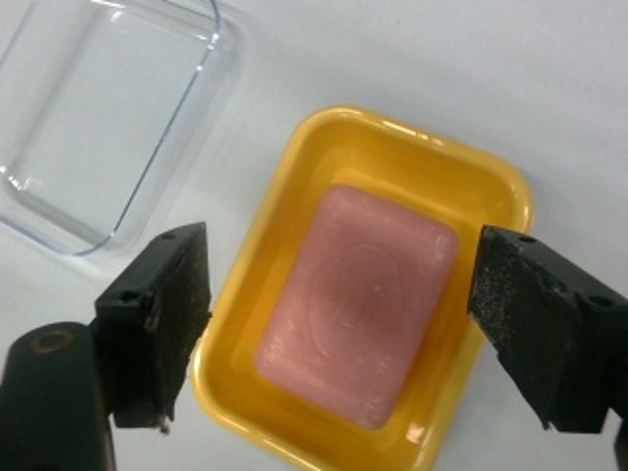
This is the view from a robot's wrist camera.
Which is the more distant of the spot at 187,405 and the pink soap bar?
the spot at 187,405
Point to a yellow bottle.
not in the image
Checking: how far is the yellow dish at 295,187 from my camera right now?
169 mm
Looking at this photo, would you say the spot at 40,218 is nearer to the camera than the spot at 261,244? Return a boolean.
false
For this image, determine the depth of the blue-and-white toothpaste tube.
not in the image
